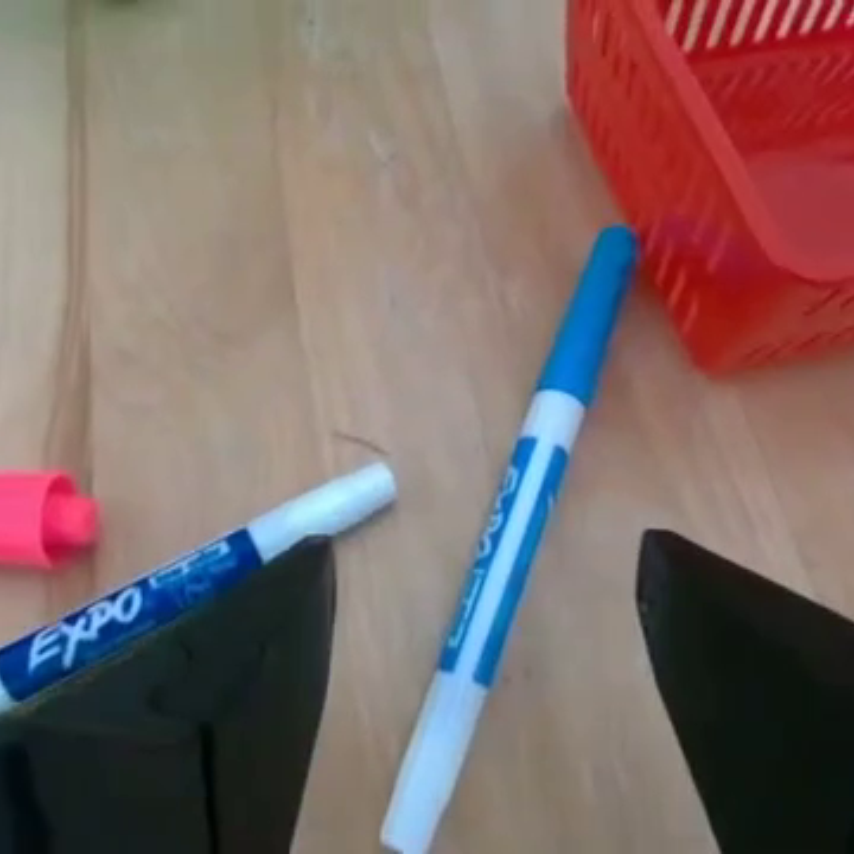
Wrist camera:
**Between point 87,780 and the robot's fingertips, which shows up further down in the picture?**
point 87,780

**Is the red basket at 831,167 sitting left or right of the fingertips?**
right

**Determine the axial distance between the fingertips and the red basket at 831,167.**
4.1 inches

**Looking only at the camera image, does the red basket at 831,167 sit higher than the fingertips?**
yes

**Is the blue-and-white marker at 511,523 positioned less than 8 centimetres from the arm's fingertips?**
yes

